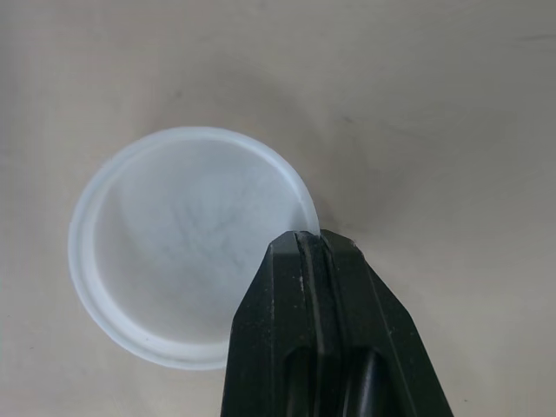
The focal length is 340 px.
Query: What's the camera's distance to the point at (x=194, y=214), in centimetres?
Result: 10.1 centimetres
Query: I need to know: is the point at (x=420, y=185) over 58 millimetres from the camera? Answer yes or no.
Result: yes
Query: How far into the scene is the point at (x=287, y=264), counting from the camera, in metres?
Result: 0.076 metres
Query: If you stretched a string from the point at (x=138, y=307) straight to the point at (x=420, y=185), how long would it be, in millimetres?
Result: 88 millimetres
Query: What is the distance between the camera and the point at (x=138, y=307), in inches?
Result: 3.9 inches
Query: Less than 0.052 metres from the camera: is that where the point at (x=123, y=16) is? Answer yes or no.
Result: no
